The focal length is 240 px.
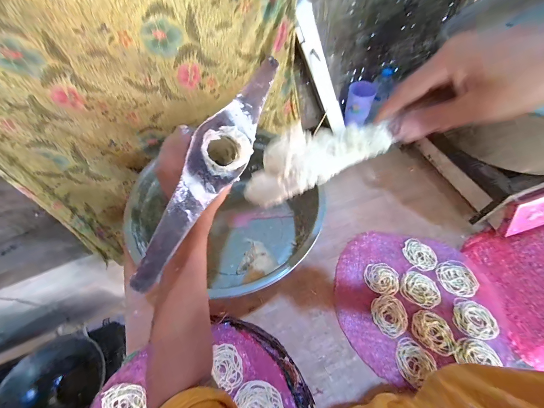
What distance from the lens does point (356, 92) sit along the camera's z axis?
82.9 centimetres

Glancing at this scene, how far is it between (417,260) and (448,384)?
1.148 ft

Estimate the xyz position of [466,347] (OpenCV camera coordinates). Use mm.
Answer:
(392, 288, 487)

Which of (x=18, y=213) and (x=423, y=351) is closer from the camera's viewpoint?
(x=423, y=351)

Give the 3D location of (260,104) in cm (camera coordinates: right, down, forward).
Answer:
(-1.4, -12.7, 31.0)

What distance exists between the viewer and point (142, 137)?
598 millimetres

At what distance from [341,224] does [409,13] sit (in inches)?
27.45

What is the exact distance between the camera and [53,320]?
1.015m

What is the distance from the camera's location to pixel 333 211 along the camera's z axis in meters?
0.660

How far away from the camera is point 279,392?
400 mm

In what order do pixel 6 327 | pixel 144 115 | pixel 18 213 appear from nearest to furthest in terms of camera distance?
pixel 144 115, pixel 18 213, pixel 6 327

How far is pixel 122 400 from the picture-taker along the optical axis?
399 mm

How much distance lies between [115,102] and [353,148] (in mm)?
524

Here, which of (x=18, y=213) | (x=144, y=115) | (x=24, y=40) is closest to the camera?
(x=24, y=40)

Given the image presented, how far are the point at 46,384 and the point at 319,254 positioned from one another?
1009mm

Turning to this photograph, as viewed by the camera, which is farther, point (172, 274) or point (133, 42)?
point (133, 42)

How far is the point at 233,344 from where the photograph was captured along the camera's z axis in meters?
0.438

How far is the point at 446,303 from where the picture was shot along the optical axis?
53.3cm

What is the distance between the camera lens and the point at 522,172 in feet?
1.766

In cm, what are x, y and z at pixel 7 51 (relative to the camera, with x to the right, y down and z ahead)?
(-43.1, -24.8, 39.4)

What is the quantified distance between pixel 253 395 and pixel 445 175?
0.735m

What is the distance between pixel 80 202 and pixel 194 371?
2.088 feet
